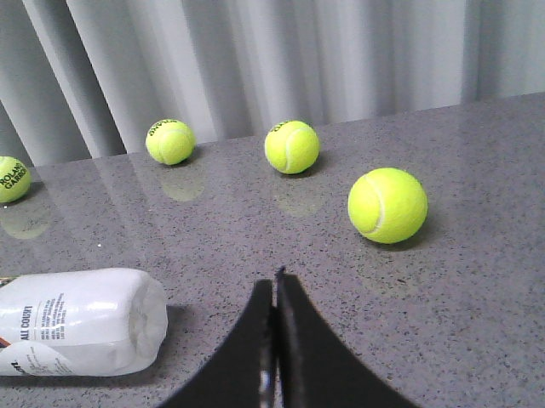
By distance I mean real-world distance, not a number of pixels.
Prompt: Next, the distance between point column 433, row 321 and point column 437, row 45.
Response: 17.3 inches.

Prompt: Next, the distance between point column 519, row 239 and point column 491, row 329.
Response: 4.1 inches.

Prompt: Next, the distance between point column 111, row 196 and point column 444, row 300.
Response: 17.3 inches.

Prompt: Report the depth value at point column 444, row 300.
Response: 12.3 inches.

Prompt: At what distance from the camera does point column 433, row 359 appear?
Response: 10.7 inches.

